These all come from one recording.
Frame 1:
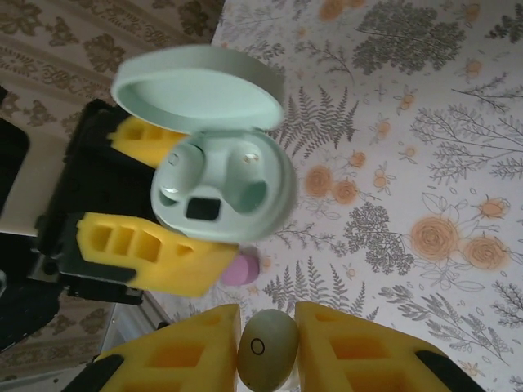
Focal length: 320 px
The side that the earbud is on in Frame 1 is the left.
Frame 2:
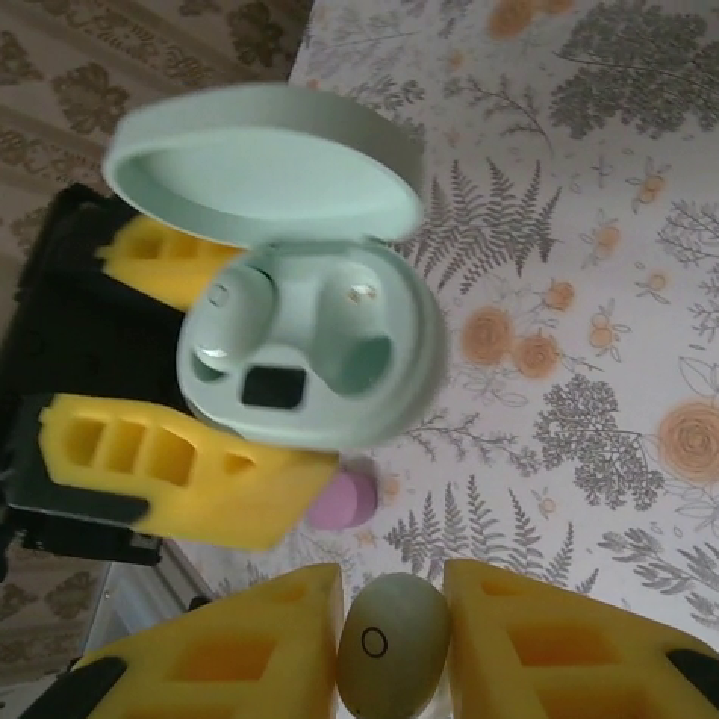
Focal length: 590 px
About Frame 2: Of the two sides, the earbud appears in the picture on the left.
